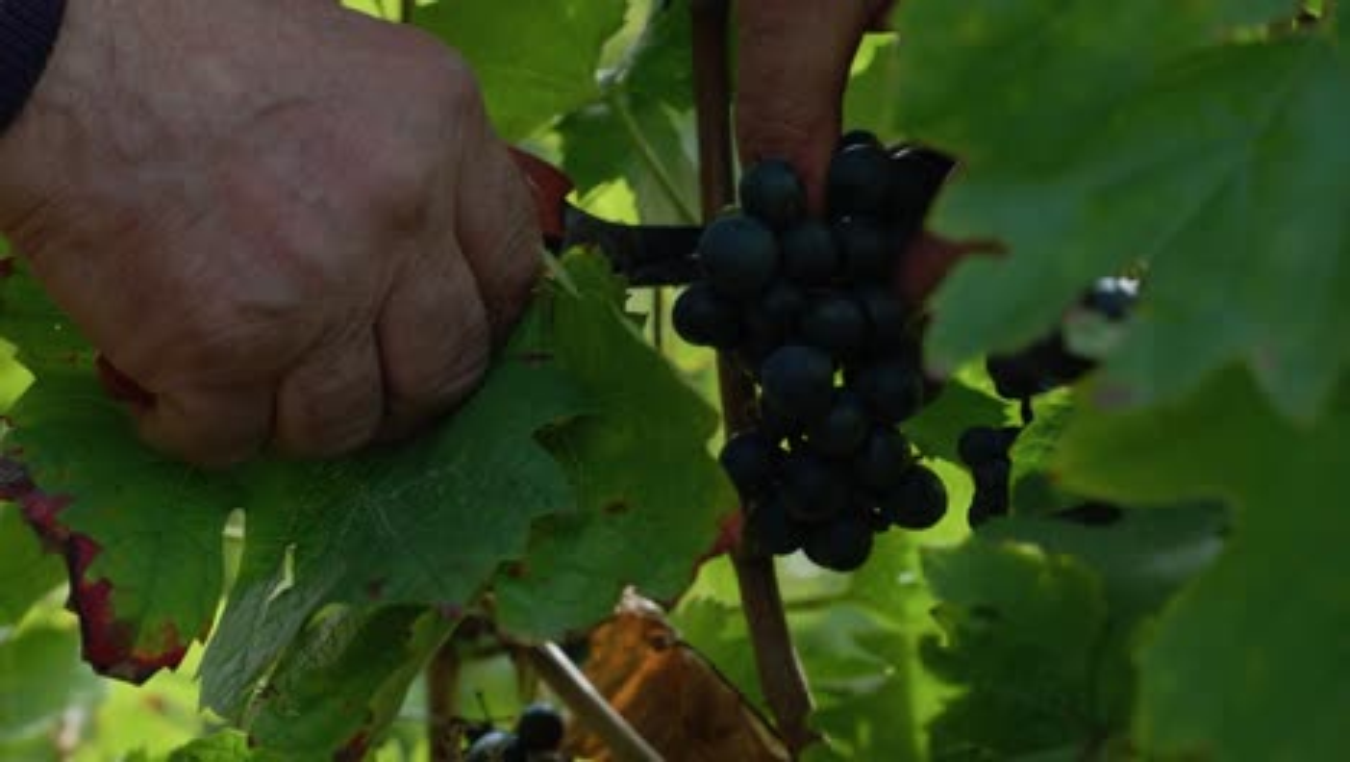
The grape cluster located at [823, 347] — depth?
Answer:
62.0 cm
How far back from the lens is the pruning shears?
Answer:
69.3 cm
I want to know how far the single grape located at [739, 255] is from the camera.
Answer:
62.2 cm
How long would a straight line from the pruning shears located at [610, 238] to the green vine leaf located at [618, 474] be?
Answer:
6.7 cm
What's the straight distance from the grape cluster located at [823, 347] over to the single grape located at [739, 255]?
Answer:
2.4 cm
